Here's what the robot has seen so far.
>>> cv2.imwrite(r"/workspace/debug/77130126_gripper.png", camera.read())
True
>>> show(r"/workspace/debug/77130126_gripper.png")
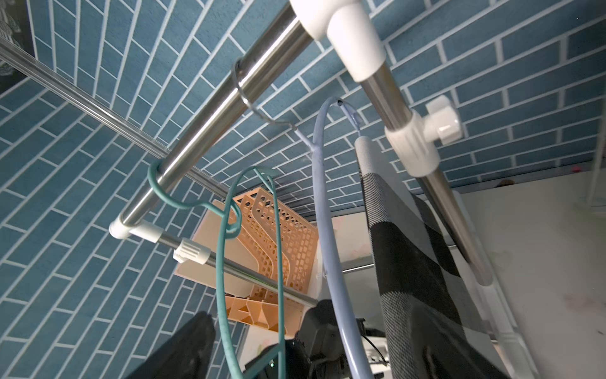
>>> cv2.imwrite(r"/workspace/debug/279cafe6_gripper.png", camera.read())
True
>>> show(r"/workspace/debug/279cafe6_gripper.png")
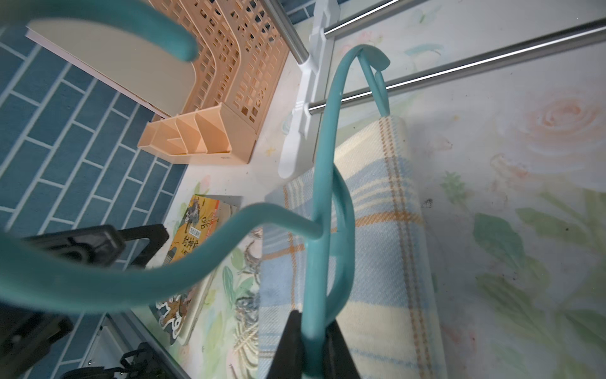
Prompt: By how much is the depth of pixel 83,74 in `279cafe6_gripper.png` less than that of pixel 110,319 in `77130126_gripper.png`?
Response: 11.2 cm

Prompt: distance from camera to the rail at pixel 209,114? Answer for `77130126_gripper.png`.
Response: 18.4 cm

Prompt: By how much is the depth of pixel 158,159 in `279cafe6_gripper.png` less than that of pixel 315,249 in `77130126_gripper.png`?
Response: 15.0 cm

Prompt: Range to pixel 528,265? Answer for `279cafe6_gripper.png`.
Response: 18.4 cm

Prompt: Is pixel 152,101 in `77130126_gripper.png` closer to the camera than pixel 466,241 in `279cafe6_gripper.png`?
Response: no

